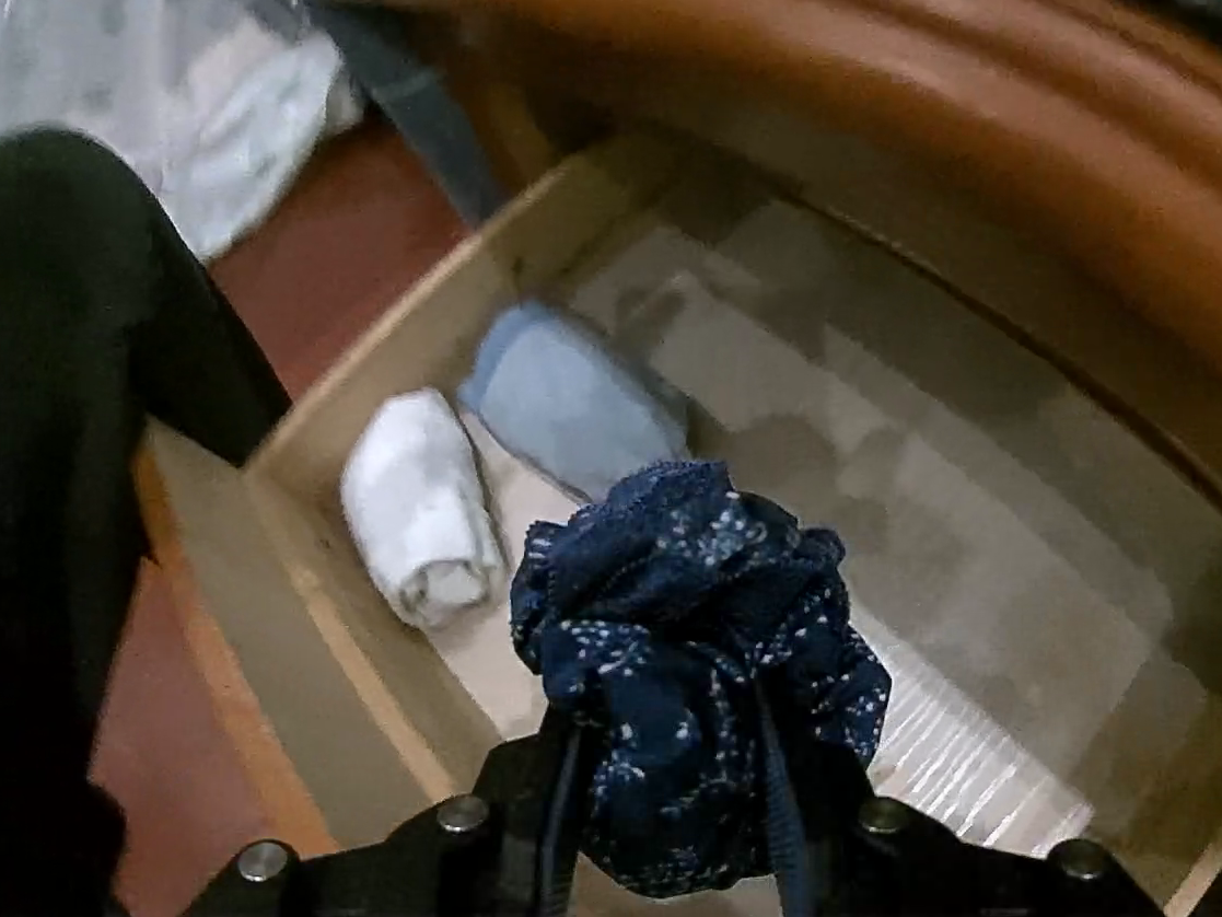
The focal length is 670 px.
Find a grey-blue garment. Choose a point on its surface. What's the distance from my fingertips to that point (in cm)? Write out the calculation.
Where the fingertips would meet: at (675, 691), depth ~ 12.9 cm
Grey-blue garment: at (557, 399), depth ~ 29.4 cm
Ahead = object depth - fingertip depth = 29.4 - 12.9 = 16.5 cm
Right of the fingertips ~ -5.1 cm
Down from the fingertips ~ -8.4 cm
Distance = sqrt(ahead**2 + right**2 + down**2) = sqrt(16.5**2 + (-5.1)**2 + (-8.4)**2) = 19.2 cm
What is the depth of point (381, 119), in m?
0.967
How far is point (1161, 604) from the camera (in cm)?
24.1
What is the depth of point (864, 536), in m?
0.283
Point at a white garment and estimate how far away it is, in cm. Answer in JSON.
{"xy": [410, 488], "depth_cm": 27.9}
